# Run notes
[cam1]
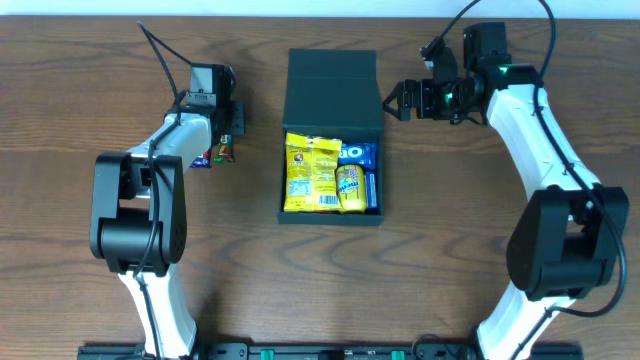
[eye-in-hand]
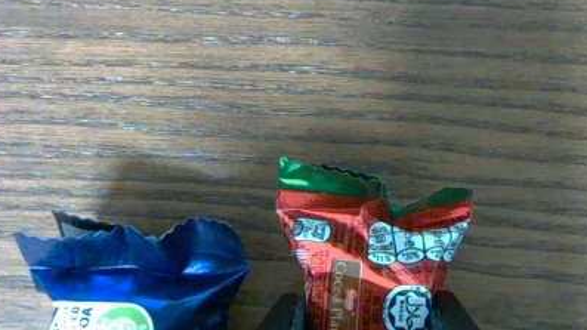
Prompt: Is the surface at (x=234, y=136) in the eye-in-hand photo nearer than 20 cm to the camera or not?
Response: Yes

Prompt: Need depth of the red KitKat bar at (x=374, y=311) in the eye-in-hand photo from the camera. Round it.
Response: 8 cm

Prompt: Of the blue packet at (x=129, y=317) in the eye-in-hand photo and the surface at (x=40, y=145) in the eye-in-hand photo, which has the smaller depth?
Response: The blue packet at (x=129, y=317) in the eye-in-hand photo

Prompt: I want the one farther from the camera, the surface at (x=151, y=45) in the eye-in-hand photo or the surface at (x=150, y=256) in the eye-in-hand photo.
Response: The surface at (x=151, y=45) in the eye-in-hand photo

